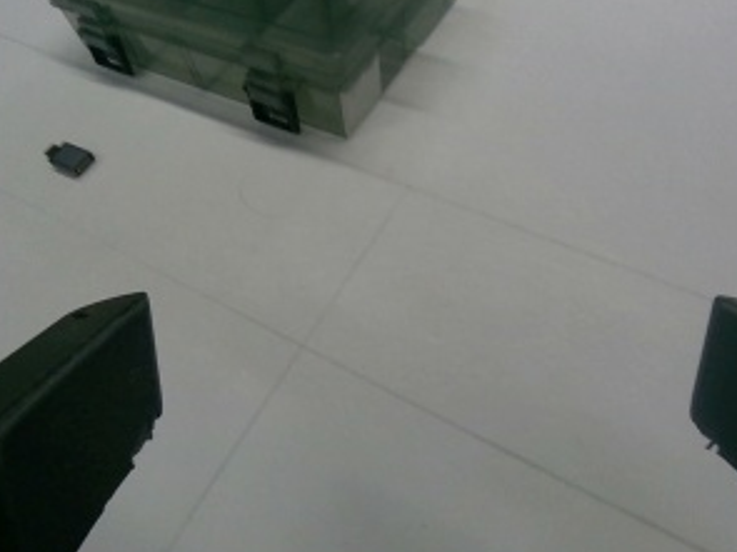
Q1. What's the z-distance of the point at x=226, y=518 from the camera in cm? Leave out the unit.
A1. 19.2

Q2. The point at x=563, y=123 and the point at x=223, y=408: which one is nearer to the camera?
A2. point at x=223, y=408

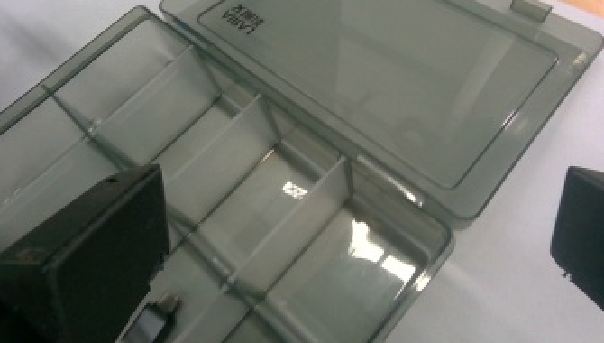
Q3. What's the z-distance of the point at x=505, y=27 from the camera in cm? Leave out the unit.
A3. 21.0

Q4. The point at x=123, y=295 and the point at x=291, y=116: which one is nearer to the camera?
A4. point at x=123, y=295

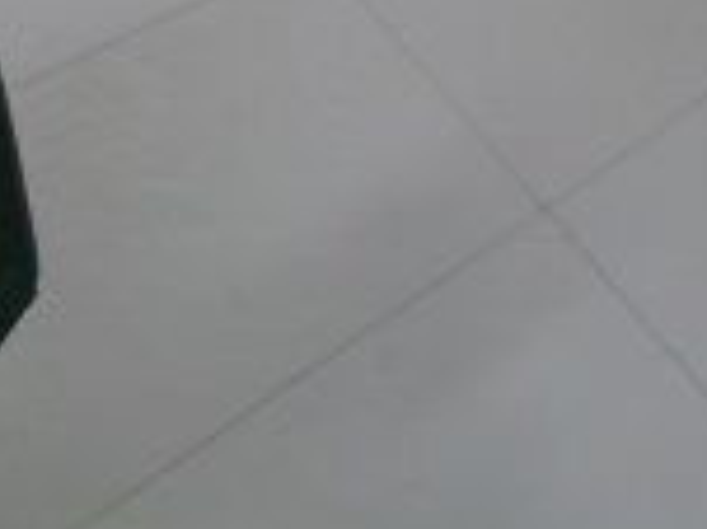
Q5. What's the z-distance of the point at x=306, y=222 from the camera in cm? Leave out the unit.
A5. 22.8

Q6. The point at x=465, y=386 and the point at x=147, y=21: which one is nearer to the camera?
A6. point at x=465, y=386

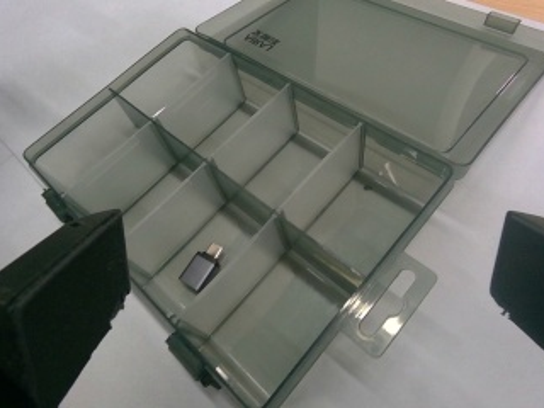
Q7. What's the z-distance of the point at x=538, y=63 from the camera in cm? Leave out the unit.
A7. 22.7

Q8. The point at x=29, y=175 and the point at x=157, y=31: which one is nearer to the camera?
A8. point at x=29, y=175

